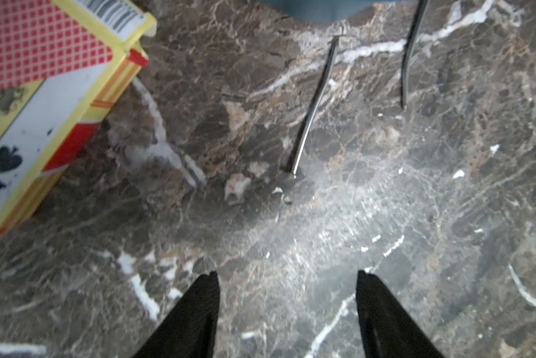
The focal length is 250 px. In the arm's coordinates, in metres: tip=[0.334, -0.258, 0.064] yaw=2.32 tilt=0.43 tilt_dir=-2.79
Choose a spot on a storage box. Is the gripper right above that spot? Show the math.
Storage box: pixel (40, 53)
Spot straight below the gripper: (274, 232)
Error right in the picture ≈ -0.094 m
Error up in the picture ≈ 0.084 m
Picture right, in the arm's axes = (cos(yaw), sin(yaw)) = (cos(2.32), sin(2.32)) = (-0.681, 0.732)
Picture up, in the arm's axes = (-sin(yaw), cos(yaw)) = (-0.732, -0.681)
Move = error right · picture right + error up · picture up = -0.094 · (-0.681, 0.732) + 0.084 · (-0.732, -0.681) = (0.003, -0.126) m
Goal = tip + move = (0.334, -0.258) + (0.003, -0.126) = (0.337, -0.384) m
Length of the move = √(0.003² + (-0.126)²) = 0.126 m
Lined up (within 0.02 m)? 0.126 ≥ 0.02, so no
